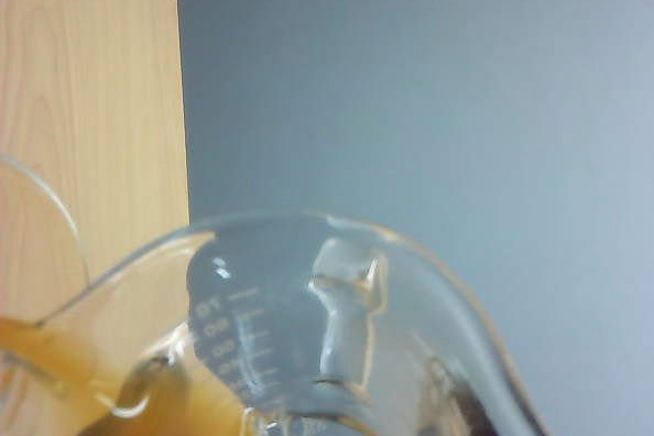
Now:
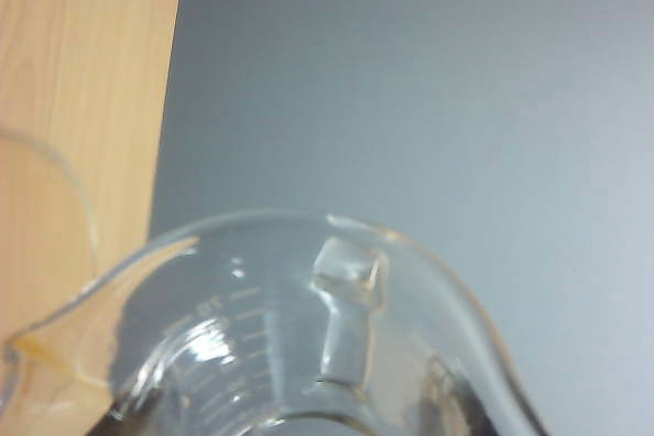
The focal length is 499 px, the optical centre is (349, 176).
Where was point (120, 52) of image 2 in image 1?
[129, 67]
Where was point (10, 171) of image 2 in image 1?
[43, 199]
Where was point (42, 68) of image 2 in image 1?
[55, 96]
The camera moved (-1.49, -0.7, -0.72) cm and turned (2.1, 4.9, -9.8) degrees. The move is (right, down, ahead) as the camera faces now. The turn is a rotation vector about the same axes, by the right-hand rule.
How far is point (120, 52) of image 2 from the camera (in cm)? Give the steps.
Match in image 1: (129, 67)
Lens distortion: small
Without the rotation = (129, 67) rotated by (-2.1, -4.9, 9.8) degrees = (100, 41)
Shift in x = 100 − 120 = -20 px
Pixels from centre = 100 − 349 = -249 px
Depth = (focal length × move right − pixels from centre × move ahead) ÷ shift = (499 × (-1.49) − (-249) × (-0.72)) ÷ (-20) = (-743.51 − 179.28) ÷ (-20) = -922.79 ÷ (-20) = 46.1 cm
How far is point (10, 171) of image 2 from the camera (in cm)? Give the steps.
Match in image 1: (43, 199)
Lens distortion: small
Without the rotation = (43, 199) rotated by (-2.1, -4.9, 9.8) degrees = (-20, 160)
Shift in x = -20 − 10 = -30 px
Pixels from centre = -20 − 349 = -369 px
Depth = (focal length × move right − pixels from centre × move ahead) ÷ shift = (499 × (-1.49) − (-369) × (-0.72)) ÷ (-30) = (-743.51 − 265.68) ÷ (-30) = -1009.19 ÷ (-30) = 33.6 cm
